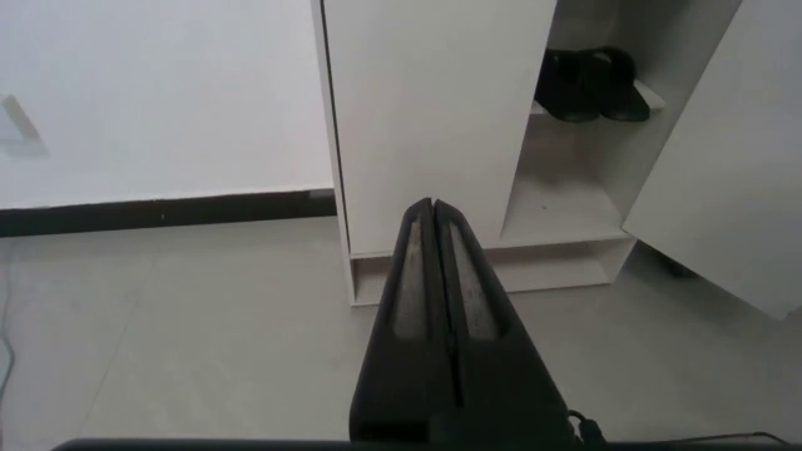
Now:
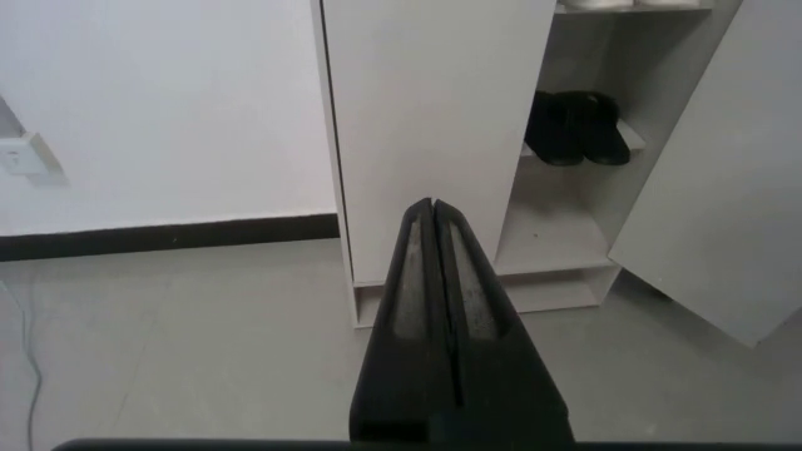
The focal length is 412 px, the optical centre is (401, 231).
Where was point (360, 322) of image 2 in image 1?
[357, 300]
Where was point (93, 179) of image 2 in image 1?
[73, 149]
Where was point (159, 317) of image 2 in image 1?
[144, 296]
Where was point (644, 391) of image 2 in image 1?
[662, 371]
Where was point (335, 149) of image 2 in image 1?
[329, 94]
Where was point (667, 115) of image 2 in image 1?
[689, 68]
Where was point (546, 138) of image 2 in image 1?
[558, 96]
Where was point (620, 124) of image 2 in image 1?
[638, 83]
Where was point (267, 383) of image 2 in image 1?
[258, 364]
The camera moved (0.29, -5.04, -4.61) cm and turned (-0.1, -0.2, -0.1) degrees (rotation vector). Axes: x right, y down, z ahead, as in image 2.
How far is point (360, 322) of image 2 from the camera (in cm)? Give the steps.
In image 1: (357, 300)
Lens distortion: small
Without the rotation = (357, 300) rotated by (0.1, 0.2, 0.1) degrees = (358, 299)
Parallax in y = 299 − 322 = -23 px
Pixels from centre = 299 − 231 = 68 px
Depth = (focal length × move down − pixels from centre × move ahead) / parallax = (412 × (-5.04) − 68 × (-4.61)) / (-23) = (-2076.48 − (-313.48)) / (-23) = -1763 / (-23) = 76.7 cm
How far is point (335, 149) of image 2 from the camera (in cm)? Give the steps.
In image 1: (329, 94)
Lens distortion: small
Without the rotation = (329, 94) rotated by (0.1, 0.2, 0.1) degrees = (331, 93)
Parallax in y = 93 − 149 = -56 px
Pixels from centre = 93 − 231 = -138 px
Depth = (focal length × move down − pixels from centre × move ahead) / parallax = (412 × (-5.04) − (-138) × (-4.61)) / (-56) = (-2076.48 − 636.18) / (-56) = -2712.66 / (-56) = 48.4 cm
